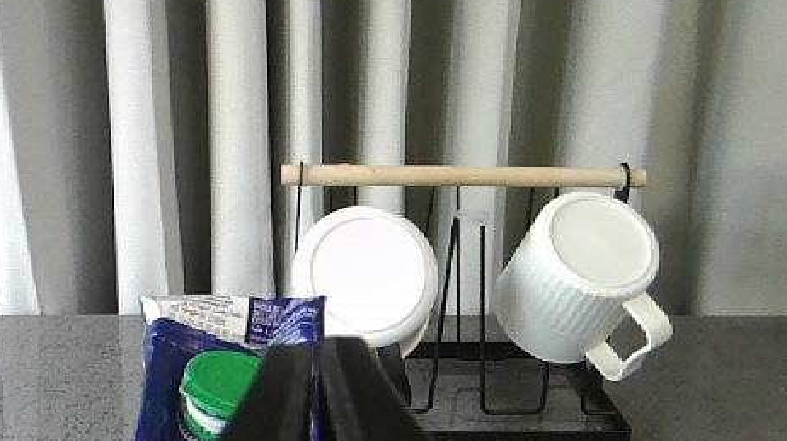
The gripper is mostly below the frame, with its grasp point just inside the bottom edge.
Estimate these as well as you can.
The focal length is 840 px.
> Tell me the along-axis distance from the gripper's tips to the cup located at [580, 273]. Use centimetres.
34.4
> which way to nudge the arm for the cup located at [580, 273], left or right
right
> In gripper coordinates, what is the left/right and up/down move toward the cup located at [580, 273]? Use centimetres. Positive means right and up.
[15.0, -14.8]
